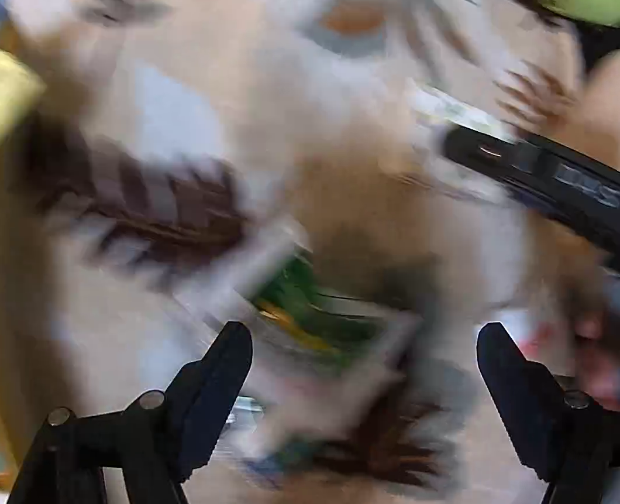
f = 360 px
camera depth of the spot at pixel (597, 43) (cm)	21.7
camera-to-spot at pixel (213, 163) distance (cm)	16.0
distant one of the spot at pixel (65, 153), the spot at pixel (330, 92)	spot at pixel (330, 92)
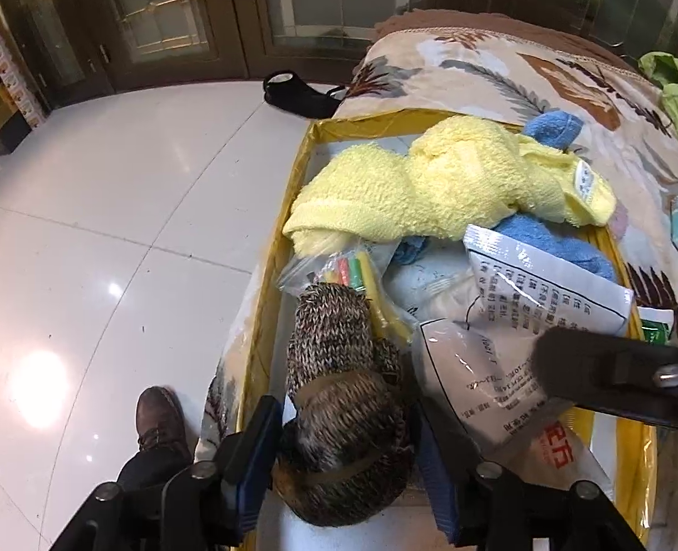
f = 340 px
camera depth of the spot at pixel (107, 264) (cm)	73.8
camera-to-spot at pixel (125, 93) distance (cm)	130.4
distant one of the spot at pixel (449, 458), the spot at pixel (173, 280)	spot at pixel (173, 280)
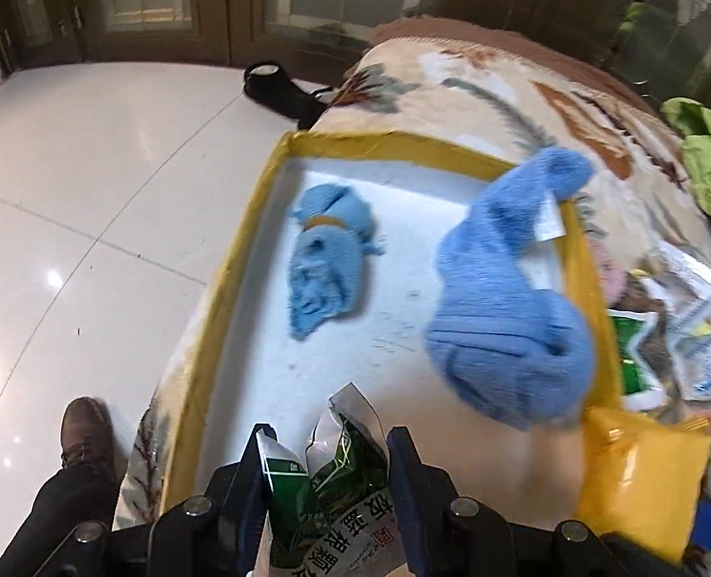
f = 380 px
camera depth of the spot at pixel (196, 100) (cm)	97.9
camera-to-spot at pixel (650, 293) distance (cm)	22.2
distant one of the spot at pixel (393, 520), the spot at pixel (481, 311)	spot at pixel (481, 311)
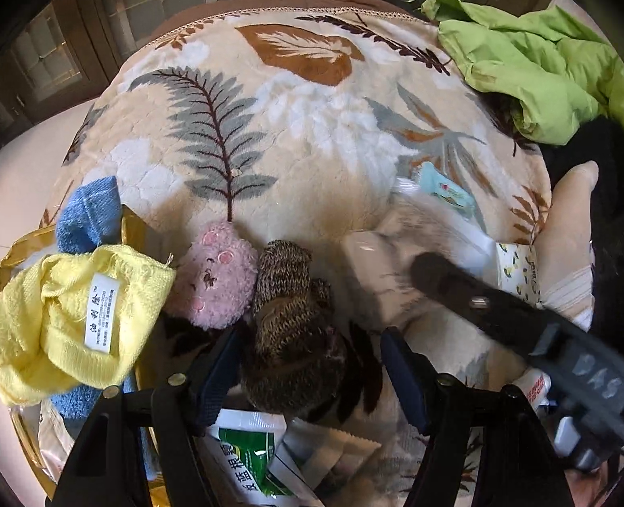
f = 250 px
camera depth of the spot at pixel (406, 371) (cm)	7.9
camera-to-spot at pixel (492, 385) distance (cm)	14.7
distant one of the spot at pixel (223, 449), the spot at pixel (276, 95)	spot at pixel (276, 95)
